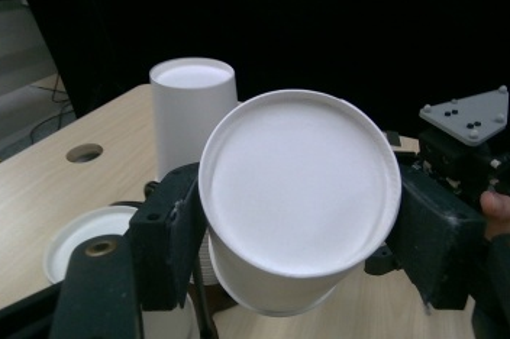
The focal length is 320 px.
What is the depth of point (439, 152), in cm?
25.0
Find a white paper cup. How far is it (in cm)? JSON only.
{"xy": [299, 177], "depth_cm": 8.9}
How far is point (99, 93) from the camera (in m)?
1.431
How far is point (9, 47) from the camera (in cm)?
140.7
